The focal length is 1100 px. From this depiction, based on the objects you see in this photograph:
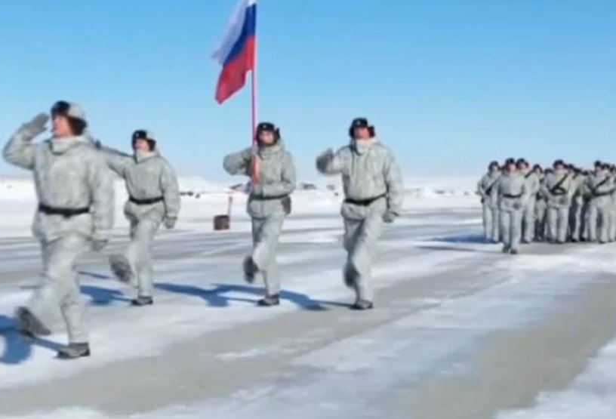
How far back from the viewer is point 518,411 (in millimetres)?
6341

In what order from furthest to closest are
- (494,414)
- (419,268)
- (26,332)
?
(419,268) > (26,332) > (494,414)

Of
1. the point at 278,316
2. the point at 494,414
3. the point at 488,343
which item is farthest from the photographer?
the point at 278,316

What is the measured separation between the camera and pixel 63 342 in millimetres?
8987

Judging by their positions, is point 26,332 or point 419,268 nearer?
point 26,332

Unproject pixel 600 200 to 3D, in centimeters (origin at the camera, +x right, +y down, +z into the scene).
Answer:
(673, -20, 2565)

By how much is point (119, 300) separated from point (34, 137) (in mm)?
4927

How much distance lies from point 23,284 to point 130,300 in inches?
95.5

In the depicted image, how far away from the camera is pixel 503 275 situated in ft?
51.8

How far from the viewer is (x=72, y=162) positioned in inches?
310

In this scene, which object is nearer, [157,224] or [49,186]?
[49,186]

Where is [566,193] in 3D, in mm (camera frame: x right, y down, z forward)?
(5865, -354, 25265)

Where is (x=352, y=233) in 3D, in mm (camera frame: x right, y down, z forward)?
(452, 250, 11344)

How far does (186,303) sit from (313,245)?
37.7ft

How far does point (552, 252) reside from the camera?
2172cm

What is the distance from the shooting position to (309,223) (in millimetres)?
38627

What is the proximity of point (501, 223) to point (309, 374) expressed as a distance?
1541 cm

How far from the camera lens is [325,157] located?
11.4 metres

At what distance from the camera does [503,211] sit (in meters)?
21.1

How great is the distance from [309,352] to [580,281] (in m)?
7.42

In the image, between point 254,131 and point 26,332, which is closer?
point 26,332

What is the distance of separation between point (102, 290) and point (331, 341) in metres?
5.55

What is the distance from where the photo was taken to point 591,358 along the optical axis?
8.23m
